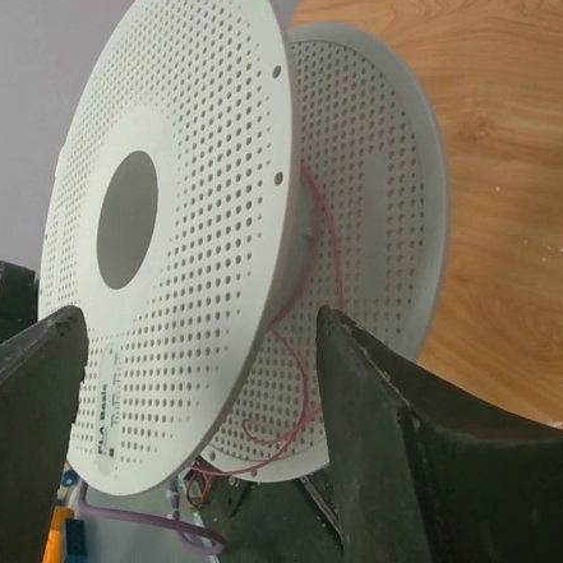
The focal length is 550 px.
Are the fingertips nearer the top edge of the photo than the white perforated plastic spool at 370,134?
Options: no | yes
no
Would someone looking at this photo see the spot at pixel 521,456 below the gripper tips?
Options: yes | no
yes
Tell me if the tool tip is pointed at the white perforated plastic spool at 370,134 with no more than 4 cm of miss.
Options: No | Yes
No
